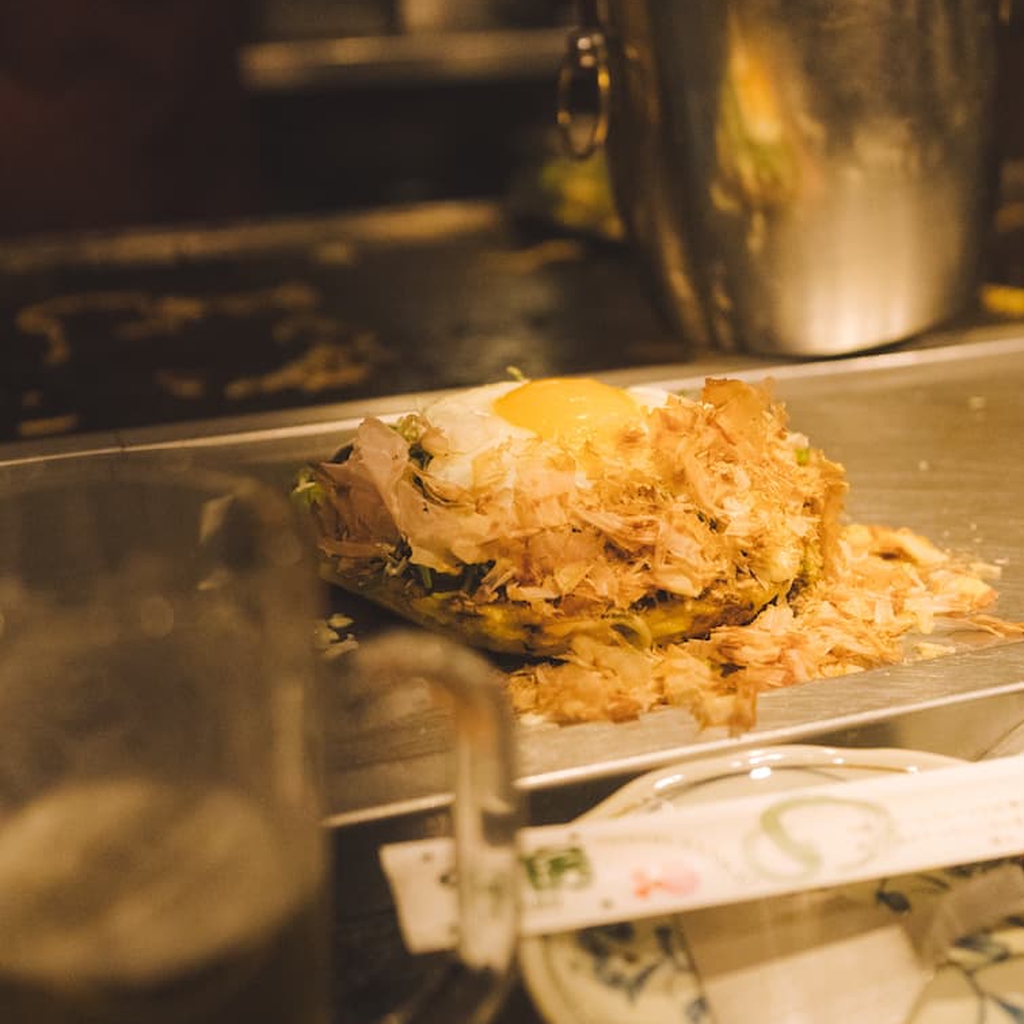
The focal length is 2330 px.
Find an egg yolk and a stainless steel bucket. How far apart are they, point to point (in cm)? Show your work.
Egg yolk: pixel (570, 410), depth: about 76.0 cm
Stainless steel bucket: pixel (803, 106), depth: about 85.9 cm
Gap across the image: about 14.7 cm
Depth gap = 85.9 - 76.0 = 9.9 cm
Distance = sqrt(gap across the image^2 + depth gap^2) = sqrt(14.7^2 + 9.9^2) = 17.7 cm
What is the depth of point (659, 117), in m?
0.89
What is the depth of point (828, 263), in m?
0.89
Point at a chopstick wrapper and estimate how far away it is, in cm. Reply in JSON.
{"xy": [766, 847], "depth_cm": 56.0}
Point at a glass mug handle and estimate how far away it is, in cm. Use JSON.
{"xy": [475, 876], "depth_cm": 51.8}
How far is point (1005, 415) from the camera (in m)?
0.87
